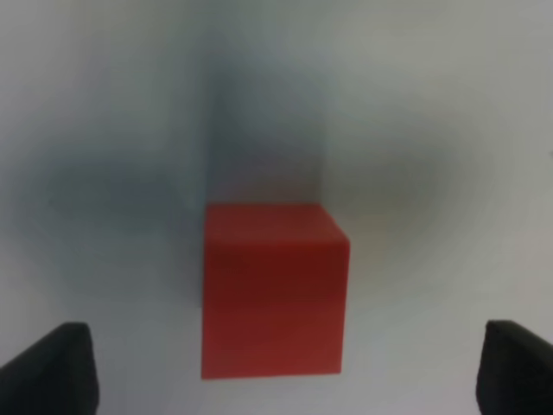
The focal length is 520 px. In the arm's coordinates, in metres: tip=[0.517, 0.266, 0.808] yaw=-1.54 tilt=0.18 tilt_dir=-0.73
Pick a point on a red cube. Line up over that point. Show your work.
Red cube: at (272, 290)
Where the gripper would land: (285, 303)
Gap right in the image ≈ -0.003 m
Gap up in the image ≈ 0.004 m
Image right, in the arm's axes = (cos(yaw), sin(yaw)) = (cos(-1.54), sin(-1.54)) = (0.031, -1.000)
Image up, in the arm's axes = (-sin(yaw), cos(yaw)) = (1.000, 0.031)
Move = gap right × image right + gap up × image up = -0.003 × (0.031, -1.000) + 0.004 × (1.000, 0.031) = (0.004, 0.003) m
Target = tip + move = (0.517, 0.266) + (0.004, 0.003) = (0.521, 0.269) m
Distance to move = √(0.004² + 0.003²) = 0.005 m
Lined up to begin with (within 0.02 m)? 0.005 < 0.02, so yes
